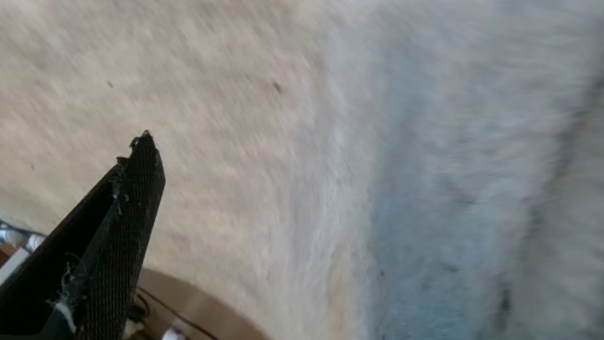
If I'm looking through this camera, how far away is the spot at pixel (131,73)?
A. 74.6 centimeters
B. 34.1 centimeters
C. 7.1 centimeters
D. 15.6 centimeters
B
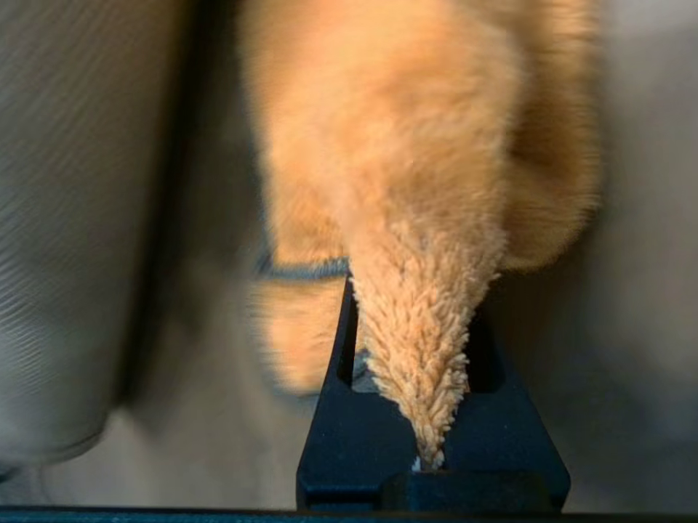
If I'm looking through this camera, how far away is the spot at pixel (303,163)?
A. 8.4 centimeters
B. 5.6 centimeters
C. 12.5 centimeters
C
